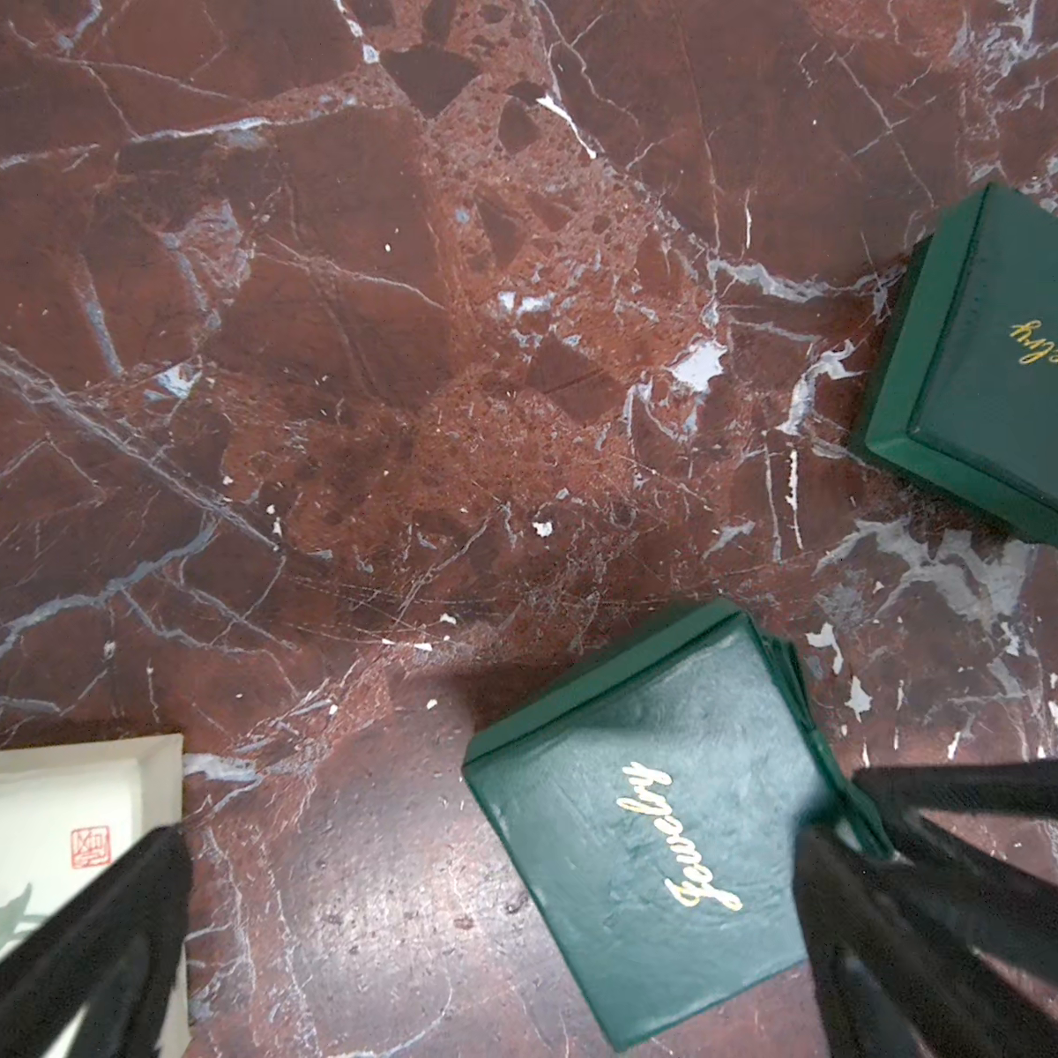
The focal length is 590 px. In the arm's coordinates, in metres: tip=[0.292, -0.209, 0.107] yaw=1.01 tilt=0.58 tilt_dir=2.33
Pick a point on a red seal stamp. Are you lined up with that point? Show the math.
Red seal stamp: pixel (91, 839)
Spot straight below the gripper: (447, 724)
Gap right in the image ≈ -0.088 m
Gap up in the image ≈ -0.015 m
Image right, in the arm's axes = (cos(yaw), sin(yaw)) = (cos(1.01), sin(1.01)) = (0.532, 0.847)
Image up, in the arm's axes = (-sin(yaw), cos(yaw)) = (-0.847, 0.532)
Move = gap right · image right + gap up · image up = -0.088 · (0.532, 0.847) + (-0.015) · (-0.847, 0.532) = (-0.034, -0.083) m
New position = tip + move = (0.292, -0.209) + (-0.034, -0.083) = (0.258, -0.292) m
Length of the move = √((-0.034)² + (-0.083)²) = 0.090 m
Lined up (within 0.02 m)? 0.090 ≥ 0.02, so no
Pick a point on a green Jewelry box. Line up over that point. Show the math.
Green Jewelry box: pixel (1020, 398)
Spot straight below the gripper: (447, 724)
Gap right in the image ≈ 0.175 m
Gap up in the image ≈ 0.095 m
Image right, in the arm's axes = (cos(yaw), sin(yaw)) = (cos(1.01), sin(1.01)) = (0.532, 0.847)
Image up, in the arm's axes = (-sin(yaw), cos(yaw)) = (-0.847, 0.532)
Move = gap right · image right + gap up · image up = 0.175 · (0.532, 0.847) + 0.095 · (-0.847, 0.532) = (0.013, 0.199) m
New position = tip + move = (0.292, -0.209) + (0.013, 0.199) = (0.305, -0.010) m
Length of the move = √(0.013² + 0.199²) = 0.199 m
Already lined up (within 0.02 m)? 0.199 ≥ 0.02, so no
